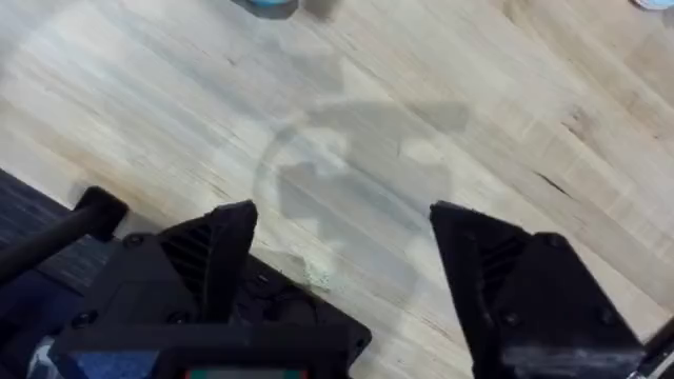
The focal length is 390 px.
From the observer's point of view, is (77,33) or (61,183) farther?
(61,183)

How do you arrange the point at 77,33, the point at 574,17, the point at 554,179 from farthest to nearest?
the point at 554,179
the point at 574,17
the point at 77,33

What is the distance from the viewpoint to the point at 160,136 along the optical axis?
16.30 inches

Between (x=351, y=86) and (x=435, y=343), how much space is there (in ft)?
1.104

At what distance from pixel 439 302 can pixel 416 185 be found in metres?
0.154

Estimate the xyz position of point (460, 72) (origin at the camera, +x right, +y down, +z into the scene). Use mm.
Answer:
(129, -122, 417)

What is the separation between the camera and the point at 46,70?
15.43 inches

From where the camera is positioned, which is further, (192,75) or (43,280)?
(43,280)

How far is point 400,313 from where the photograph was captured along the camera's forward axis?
47.8 centimetres

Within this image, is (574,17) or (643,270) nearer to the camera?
(574,17)

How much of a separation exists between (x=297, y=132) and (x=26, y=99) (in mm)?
280

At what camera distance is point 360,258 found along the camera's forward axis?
45.9 centimetres

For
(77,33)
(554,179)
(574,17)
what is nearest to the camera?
(77,33)

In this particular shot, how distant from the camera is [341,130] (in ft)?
1.392

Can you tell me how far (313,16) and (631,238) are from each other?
463 mm

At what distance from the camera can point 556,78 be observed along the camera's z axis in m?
0.426

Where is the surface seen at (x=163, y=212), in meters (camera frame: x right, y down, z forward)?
(-0.200, 0.031, 0.433)

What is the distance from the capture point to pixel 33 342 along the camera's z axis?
1.454ft

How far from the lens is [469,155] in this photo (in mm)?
439

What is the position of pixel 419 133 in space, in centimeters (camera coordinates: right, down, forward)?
(8.7, -5.7, 43.0)

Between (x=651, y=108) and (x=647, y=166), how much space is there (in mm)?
68

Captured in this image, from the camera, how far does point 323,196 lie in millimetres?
440

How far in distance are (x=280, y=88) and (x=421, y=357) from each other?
0.375 meters
